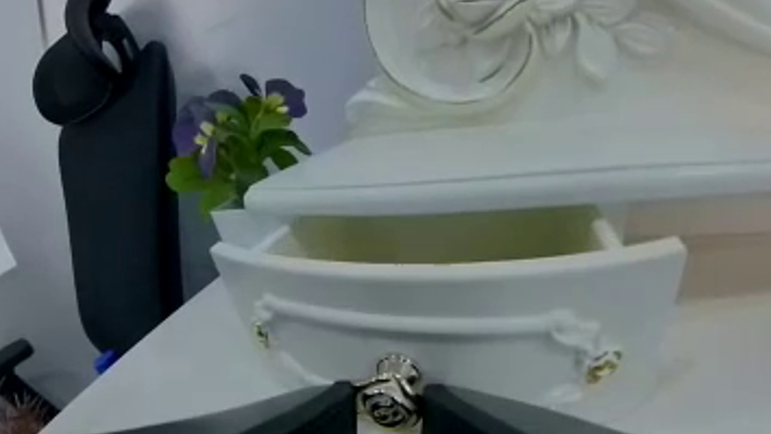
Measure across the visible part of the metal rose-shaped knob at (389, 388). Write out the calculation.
Real span ≈ 2.1 cm
Edges: (389, 356), (389, 428)
Span in the image = 428 - 356 = 72 px
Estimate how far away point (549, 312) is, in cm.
7.7
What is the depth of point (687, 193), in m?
0.094
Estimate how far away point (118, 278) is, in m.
0.367
